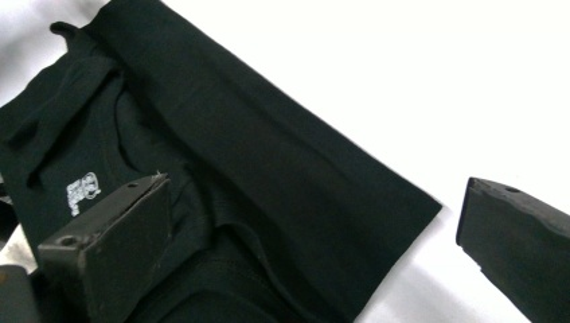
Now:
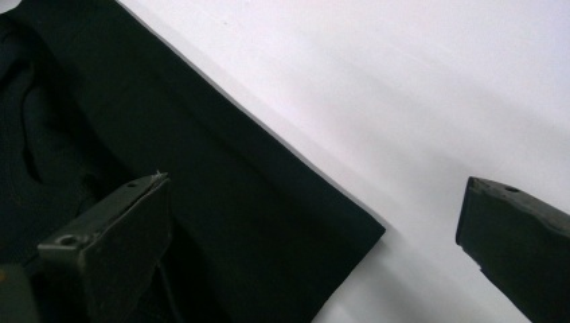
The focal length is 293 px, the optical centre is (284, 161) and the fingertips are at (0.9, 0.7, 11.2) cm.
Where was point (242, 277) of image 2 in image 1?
[318, 249]
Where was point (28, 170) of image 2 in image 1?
[125, 161]
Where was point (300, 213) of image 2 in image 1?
[365, 194]
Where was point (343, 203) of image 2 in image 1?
[401, 185]
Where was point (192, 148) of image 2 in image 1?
[264, 142]
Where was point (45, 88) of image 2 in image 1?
[131, 92]
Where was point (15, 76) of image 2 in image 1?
[108, 83]
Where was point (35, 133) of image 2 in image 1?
[131, 130]
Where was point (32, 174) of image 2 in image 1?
[129, 165]
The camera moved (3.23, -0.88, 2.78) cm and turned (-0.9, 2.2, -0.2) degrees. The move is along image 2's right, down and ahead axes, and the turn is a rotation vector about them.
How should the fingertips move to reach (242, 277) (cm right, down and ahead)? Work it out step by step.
Match in image 1: (318, 249)
Lens distortion: small
Corrected for the turn = (318, 249) rotated by (0.9, -2.2, 0.2) degrees = (306, 244)
Parallax in x = 306 − 242 = 64 px
Pixels from centre = 306 − 284 = 22 px
Depth = (focal length × move right − pixels from centre × move ahead) / parallax = (293 × 3.23 − 22 × 2.78) / 64 = (946.39 − 61.16) / 64 = 885.23 / 64 = 13.8 cm
Right of the camera = (x − centre x) × depth / focal length = (242 − 284) × 13.8 / 293 = -2.0 cm
Down from the camera = (y − centre y) × depth / focal length = (277 − 161) × 13.8 / 293 = 5.5 cm
From the fingertips = (right, down, depth) − fingertips = (-2.0, 5.5, 13.8) − (0.9, 0.7, 11.2) = (-2.9, 4.8, 2.6) cm
Between the fingers? no
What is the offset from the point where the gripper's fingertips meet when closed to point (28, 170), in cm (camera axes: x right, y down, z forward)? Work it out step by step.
Match in image 1: (125, 161)
Lens distortion: small
Corrected for the turn = (125, 161) rotated by (0.9, -2.2, 0.2) degrees = (110, 156)
Parallax in x = 110 − 28 = 82 px
Pixels from centre = 110 − 284 = -174 px
Depth = (focal length × move right − pixels from centre × move ahead) / parallax = (293 × 3.23 − (-174) × 2.78) / 82 = (946.39 − (-483.72)) / 82 = 1430.11 / 82 = 17.4 cm
Right of the camera = (x − centre x) × depth / focal length = (28 − 284) × 17.4 / 293 = -15.2 cm
Down from the camera = (y − centre y) × depth / focal length = (170 − 161) × 17.4 / 293 = 0.5 cm
From the fingertips = (right, down, depth) − fingertips = (-15.2, 0.5, 17.4) − (0.9, 0.7, 11.2) = (-16.1, -0.2, 6.2) cm
Between the fingers? no
